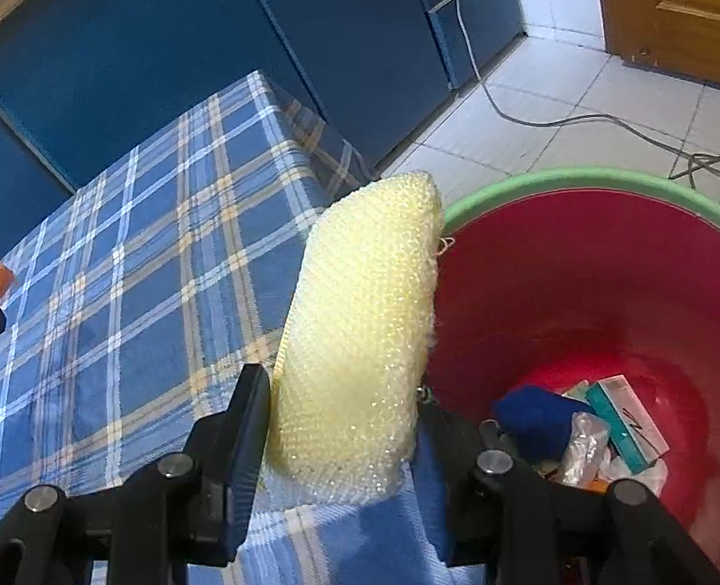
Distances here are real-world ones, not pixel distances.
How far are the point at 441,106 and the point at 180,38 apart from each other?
2.371ft

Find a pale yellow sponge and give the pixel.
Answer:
(361, 334)

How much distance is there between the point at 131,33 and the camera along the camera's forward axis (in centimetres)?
57.1

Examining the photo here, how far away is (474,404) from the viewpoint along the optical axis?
35.6cm

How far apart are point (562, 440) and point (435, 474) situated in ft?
1.044

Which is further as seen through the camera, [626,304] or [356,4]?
[356,4]

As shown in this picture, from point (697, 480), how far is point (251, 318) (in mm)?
370

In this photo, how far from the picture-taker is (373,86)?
952mm

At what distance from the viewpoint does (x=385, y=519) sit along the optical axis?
0.153 meters

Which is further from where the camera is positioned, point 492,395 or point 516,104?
point 516,104

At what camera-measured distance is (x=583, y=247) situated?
0.869ft

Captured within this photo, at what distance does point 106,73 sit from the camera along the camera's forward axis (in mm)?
577

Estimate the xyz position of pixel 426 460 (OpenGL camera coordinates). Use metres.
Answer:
(0.013, -0.032, -0.083)

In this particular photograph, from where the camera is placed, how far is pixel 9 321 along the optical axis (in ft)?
1.188

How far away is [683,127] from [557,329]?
881 millimetres

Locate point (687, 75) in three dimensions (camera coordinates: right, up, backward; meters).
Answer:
(0.891, 0.552, -0.888)

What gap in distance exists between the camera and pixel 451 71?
1.086 m

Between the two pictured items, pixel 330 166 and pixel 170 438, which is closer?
pixel 170 438
